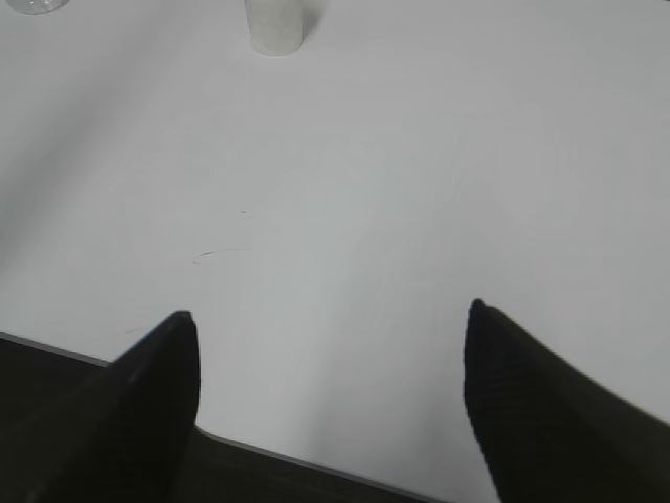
the spot at pixel (186, 262) or the spot at pixel (271, 397) in front - The spot at pixel (271, 397)
farther item, the spot at pixel (138, 246) vs the spot at pixel (182, 52) - The spot at pixel (182, 52)
measured depth of the spot at pixel (454, 280) - 383 mm
depth reading for the spot at pixel (325, 375) - 338 mm
